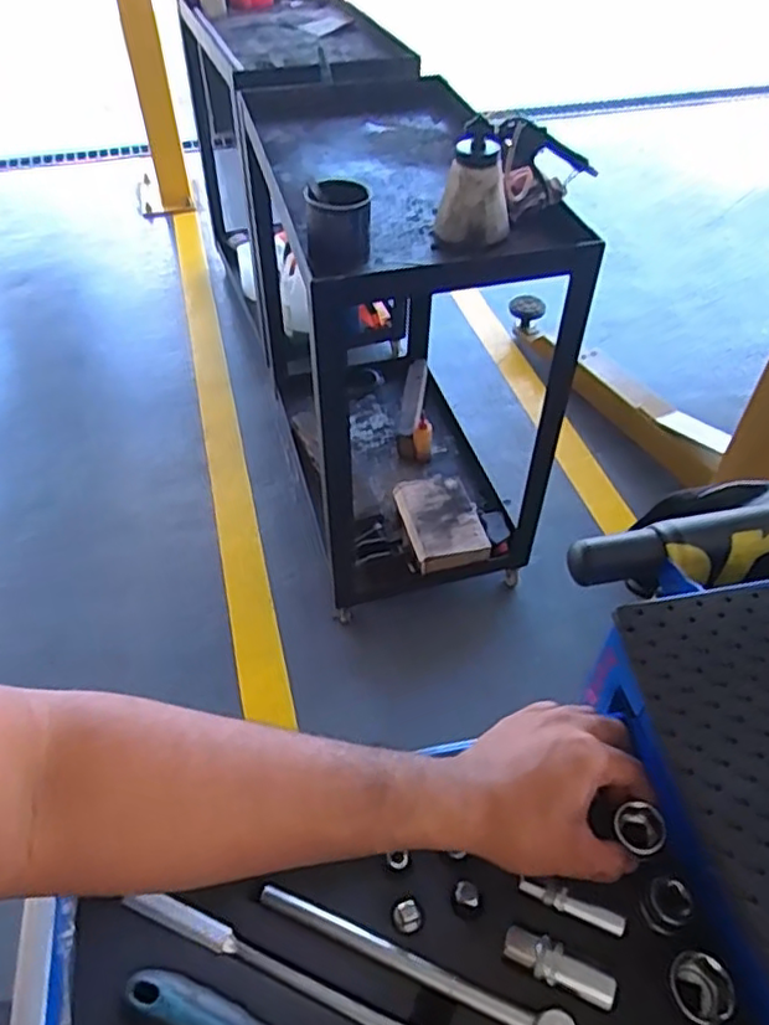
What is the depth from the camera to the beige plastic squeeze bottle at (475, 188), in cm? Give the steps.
Opposite edges: (479, 129), (482, 248)
True size across the view ≈ 20.0 cm
Size in the image = √((482 − 479)² + (248 − 129)²) = 119 px
Focal length ≈ 720 px
Distance from the camera = focal length × true size / size in the image = 720 × 20.0 / 119 = 121.0 cm
